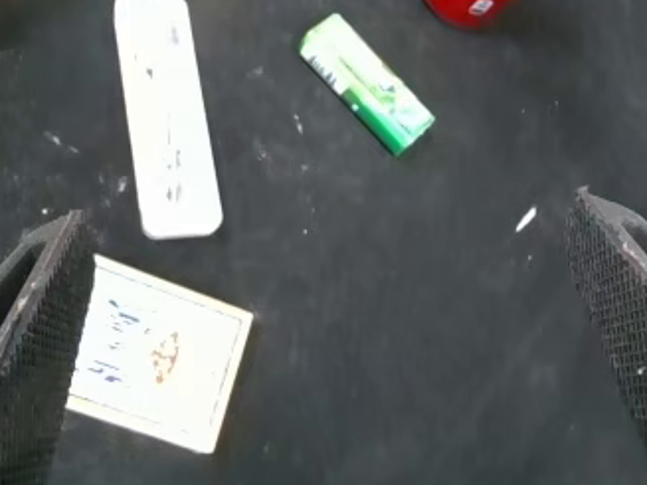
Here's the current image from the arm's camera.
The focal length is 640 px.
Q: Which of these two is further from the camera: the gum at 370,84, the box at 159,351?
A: The gum
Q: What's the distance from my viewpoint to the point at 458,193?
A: 0.372 meters
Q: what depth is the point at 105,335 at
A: 0.251 meters
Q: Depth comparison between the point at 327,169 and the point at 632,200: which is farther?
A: The point at 632,200
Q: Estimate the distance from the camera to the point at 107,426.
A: 0.256 meters
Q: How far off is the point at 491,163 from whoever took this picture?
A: 0.390 meters
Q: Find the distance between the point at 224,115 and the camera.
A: 0.324 meters
